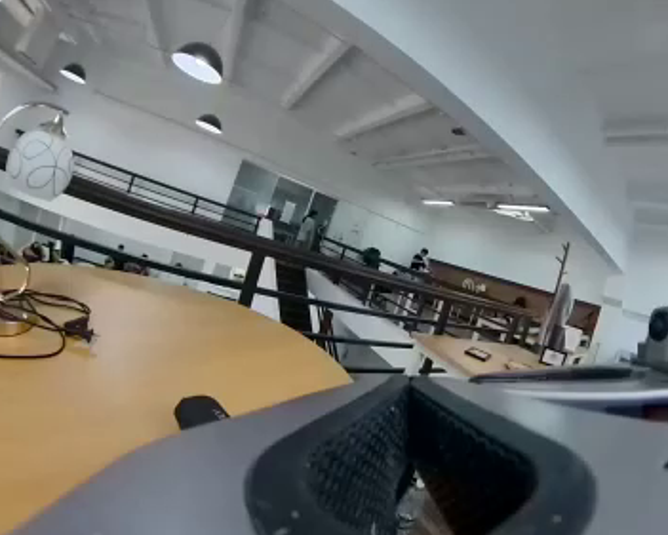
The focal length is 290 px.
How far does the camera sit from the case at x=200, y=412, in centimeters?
~39.4 centimeters

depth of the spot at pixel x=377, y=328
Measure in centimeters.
~420.3 centimeters

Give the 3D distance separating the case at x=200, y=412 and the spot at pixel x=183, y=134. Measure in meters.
~6.754 meters

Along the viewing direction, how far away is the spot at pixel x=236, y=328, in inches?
~34.9 inches

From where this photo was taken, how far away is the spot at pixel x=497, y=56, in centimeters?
~158.5 centimeters

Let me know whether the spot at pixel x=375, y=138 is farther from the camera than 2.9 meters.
Yes

